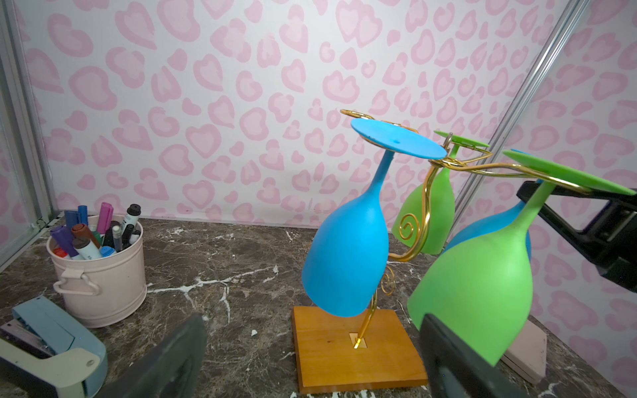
To center the blue-and-cream stapler on the tool axis, the gripper moves 10.9 inches to the left and 6.4 inches down.
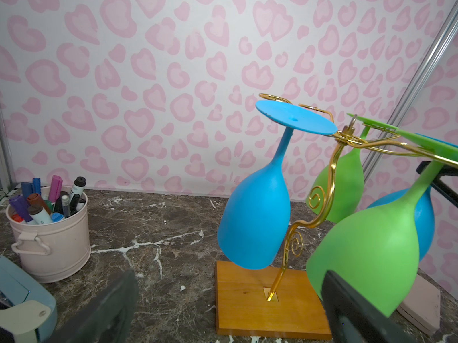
To center the blue-and-cream stapler on the tool axis, the gripper moves 9.9 inches to the left and 6.7 inches down.
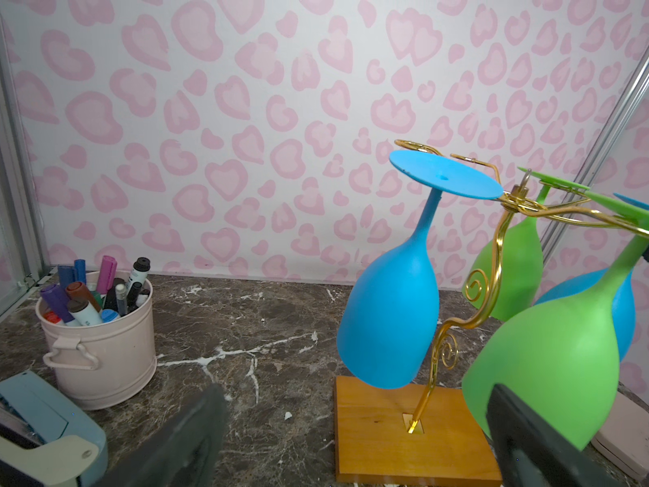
To center the blue-and-cream stapler on the tool axis, the gripper moves 11.1 inches to the left and 6.9 inches down.
